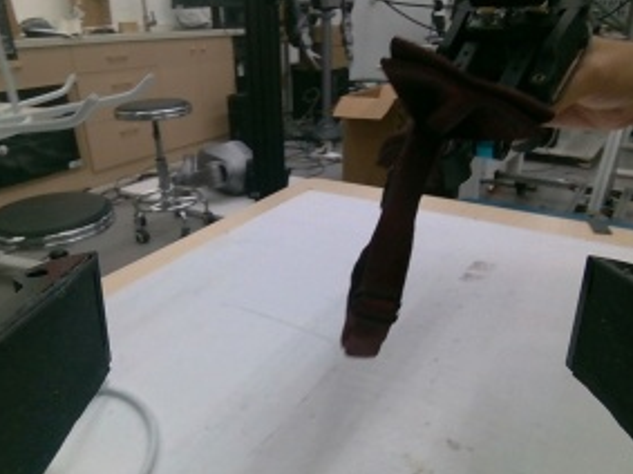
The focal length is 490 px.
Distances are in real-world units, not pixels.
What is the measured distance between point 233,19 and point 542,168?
98.28 inches

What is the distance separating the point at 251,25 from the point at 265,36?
5.1cm

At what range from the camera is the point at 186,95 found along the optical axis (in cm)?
331.1

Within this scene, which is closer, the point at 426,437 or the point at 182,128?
the point at 426,437

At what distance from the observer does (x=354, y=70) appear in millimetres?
4415

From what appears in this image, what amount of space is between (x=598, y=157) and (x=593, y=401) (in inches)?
137.57

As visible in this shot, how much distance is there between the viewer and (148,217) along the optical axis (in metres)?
2.441

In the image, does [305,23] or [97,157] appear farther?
[305,23]

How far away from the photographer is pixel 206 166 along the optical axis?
2.502 meters

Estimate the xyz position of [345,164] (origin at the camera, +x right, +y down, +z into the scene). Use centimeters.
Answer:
(15.0, -38.7, 261.8)

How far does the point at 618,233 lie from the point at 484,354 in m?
0.348

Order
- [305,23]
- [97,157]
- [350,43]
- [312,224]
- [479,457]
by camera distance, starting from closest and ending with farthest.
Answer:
[479,457] → [312,224] → [97,157] → [305,23] → [350,43]

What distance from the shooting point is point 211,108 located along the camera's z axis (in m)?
3.547

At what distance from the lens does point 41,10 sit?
108.54 inches

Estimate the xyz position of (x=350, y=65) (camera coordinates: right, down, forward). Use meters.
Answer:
(0.287, -1.503, 4.317)

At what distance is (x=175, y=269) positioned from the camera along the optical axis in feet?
1.710

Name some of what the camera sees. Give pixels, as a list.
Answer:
- bow tie (401, 202)

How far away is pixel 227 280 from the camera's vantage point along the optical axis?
49.7 cm
